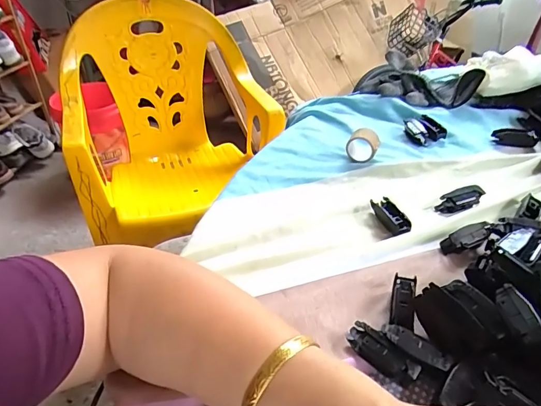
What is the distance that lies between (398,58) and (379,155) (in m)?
0.207

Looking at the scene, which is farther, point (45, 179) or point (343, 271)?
point (45, 179)

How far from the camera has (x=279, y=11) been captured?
2.110 meters

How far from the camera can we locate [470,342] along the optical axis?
0.258 metres

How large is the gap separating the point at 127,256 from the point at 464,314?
0.736ft

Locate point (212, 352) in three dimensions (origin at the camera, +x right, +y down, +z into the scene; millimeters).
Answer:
(-31, 79, 218)

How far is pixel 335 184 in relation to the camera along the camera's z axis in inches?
17.30

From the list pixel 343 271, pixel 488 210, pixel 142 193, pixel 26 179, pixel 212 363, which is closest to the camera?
pixel 212 363

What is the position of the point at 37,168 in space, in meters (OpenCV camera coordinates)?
(-1.210, -0.179, 2.128)

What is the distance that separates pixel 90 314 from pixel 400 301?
20.9 cm

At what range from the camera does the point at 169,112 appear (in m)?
1.390

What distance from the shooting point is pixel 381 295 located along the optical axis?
0.317 m

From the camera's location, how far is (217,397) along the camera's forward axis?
221 millimetres

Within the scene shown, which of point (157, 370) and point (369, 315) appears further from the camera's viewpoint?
point (369, 315)

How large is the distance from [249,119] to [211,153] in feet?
0.696

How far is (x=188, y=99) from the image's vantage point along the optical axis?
1.359 metres

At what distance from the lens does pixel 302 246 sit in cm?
36.6

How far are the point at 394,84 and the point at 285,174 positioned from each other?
254 millimetres

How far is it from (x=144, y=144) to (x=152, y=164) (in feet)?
0.535

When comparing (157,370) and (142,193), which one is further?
(142,193)

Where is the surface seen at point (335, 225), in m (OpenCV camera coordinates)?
(0.062, 0.021, 0.387)

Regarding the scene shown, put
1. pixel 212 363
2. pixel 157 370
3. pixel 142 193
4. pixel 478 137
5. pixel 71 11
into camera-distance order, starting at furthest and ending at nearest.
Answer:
pixel 71 11 → pixel 142 193 → pixel 478 137 → pixel 157 370 → pixel 212 363

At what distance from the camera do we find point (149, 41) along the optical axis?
4.381ft
